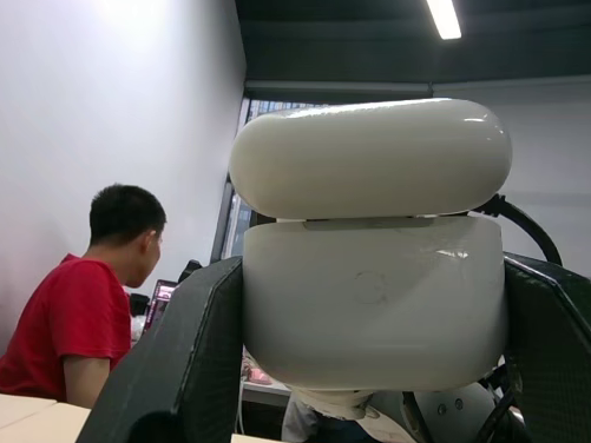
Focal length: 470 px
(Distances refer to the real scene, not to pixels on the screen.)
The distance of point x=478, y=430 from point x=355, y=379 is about 0.20 meters.
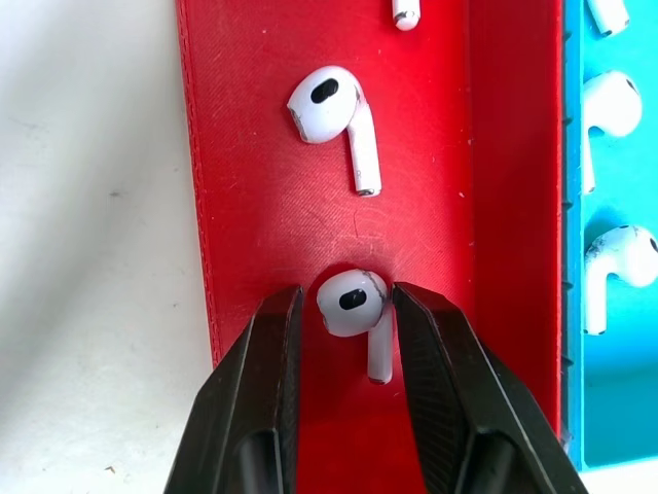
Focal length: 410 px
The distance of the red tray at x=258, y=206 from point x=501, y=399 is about 0.07 meters.
